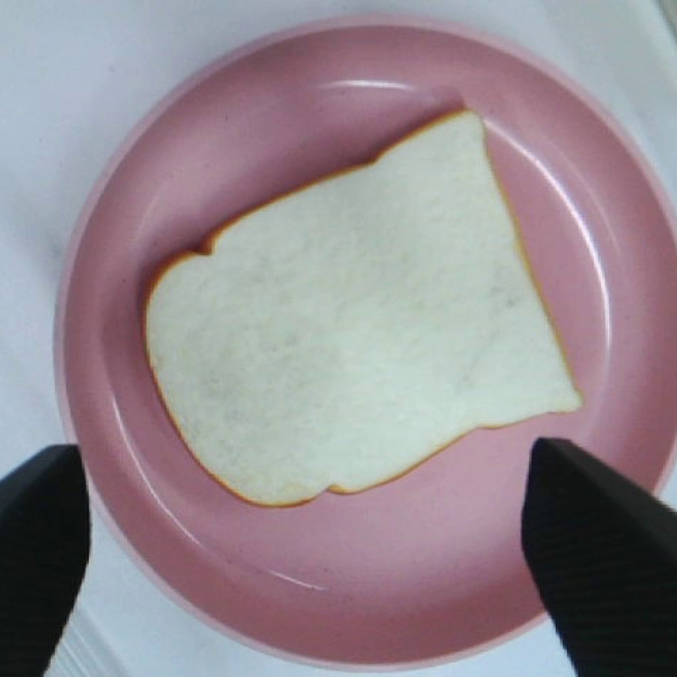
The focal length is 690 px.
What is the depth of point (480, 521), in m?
0.257
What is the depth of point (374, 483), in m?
0.230
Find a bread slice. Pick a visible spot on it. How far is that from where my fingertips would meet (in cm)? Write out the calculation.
Where the fingertips would meet: pixel (303, 490), depth ~ 12.1 cm
Bread slice: pixel (358, 323), depth ~ 22.2 cm
Ahead = object depth - fingertip depth = 22.2 - 12.1 = 10.1 cm
Right of the fingertips ~ 1.8 cm
Down from the fingertips ~ -2.6 cm
Straight-line distance = sqrt(ahead**2 + right**2 + down**2) = sqrt(10.1**2 + 1.8**2 + (-2.6)**2) = 10.6 cm
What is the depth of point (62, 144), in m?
0.239
